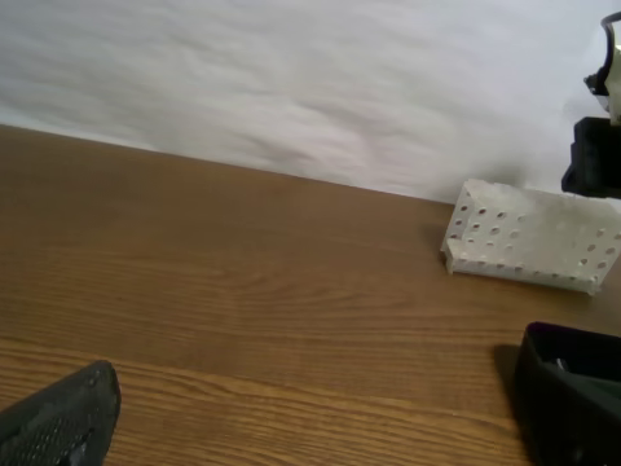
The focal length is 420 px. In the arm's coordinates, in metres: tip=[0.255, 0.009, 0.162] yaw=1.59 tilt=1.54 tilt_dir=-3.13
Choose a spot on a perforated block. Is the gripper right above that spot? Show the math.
Perforated block: at (536, 233)
Going straight down, the gripper lands: below the image
Offset right in the image: about 0.237 m
Offset up in the image: about 0.348 m
Image right, in the arm's axes = (cos(yaw), sin(yaw)) = (cos(1.59), sin(1.59)) = (-0.019, 1.000)
Image up, in the arm's axes = (-sin(yaw), cos(yaw)) = (-1.000, -0.019)
Move = offset right * image right + offset up * image up = 0.237 * (-0.019, 1.000) + 0.348 * (-1.000, -0.019) = (-0.353, 0.230) m
New position = tip + move = (0.255, 0.009) + (-0.353, 0.230) = (-0.098, 0.239) m
Distance to move = sqrt((-0.353)^2 + 0.230^2) = 0.421 m
Lined up (within 0.02 m)? 0.421 >= 0.02, so no
